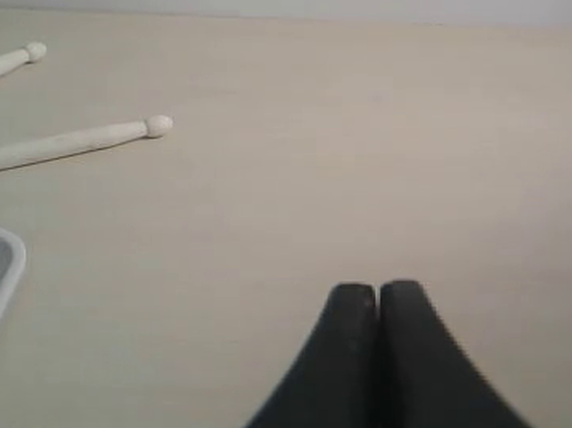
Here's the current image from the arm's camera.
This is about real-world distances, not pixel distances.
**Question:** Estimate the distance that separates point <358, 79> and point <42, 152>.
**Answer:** 232 millimetres

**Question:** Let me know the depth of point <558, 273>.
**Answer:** I'd estimate 416 millimetres.

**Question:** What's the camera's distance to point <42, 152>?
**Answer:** I'd estimate 500 millimetres.

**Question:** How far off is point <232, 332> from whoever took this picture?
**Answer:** The depth is 382 millimetres.

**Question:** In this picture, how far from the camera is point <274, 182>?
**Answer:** The depth is 480 millimetres.

